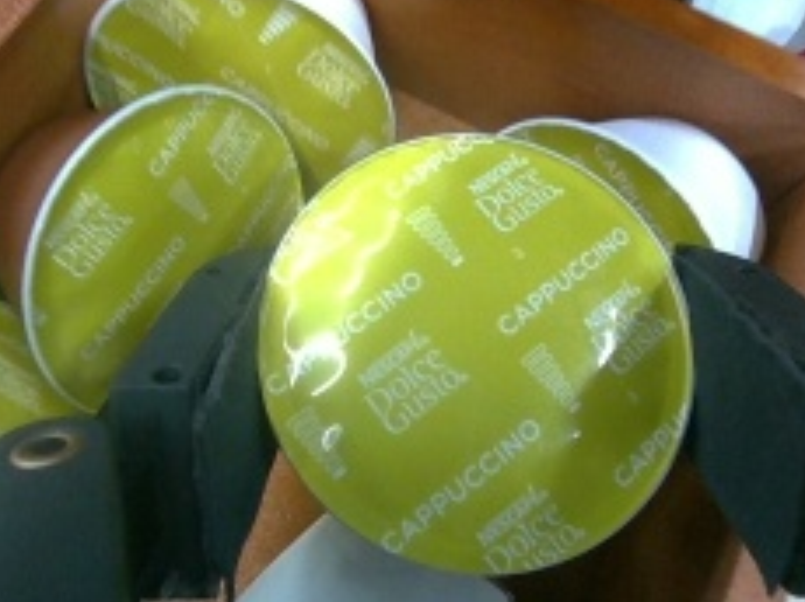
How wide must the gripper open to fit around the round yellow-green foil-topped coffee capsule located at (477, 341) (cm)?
4.7
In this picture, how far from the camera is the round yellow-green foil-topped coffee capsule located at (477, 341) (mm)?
81
